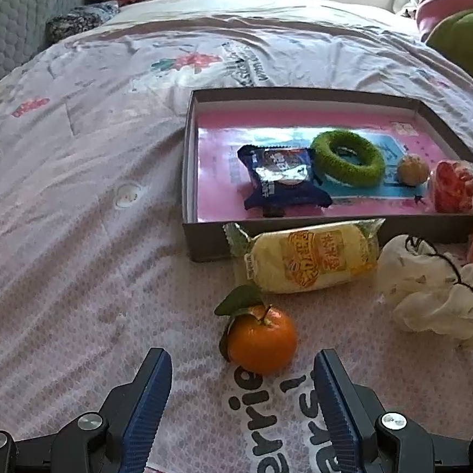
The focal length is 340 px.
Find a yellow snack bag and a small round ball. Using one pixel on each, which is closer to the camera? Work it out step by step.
Yellow snack bag: pixel (314, 261), depth ≈ 20.3 cm
Small round ball: pixel (412, 169), depth ≈ 27.6 cm
Comparison: 20.3 < 27.6
Closer: yellow snack bag
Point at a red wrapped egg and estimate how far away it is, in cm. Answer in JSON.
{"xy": [456, 186], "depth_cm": 22.5}
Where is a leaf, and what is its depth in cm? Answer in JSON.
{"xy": [240, 301], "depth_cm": 19.1}
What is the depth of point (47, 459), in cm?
6.3
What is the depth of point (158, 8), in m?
0.973
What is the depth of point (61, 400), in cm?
16.0
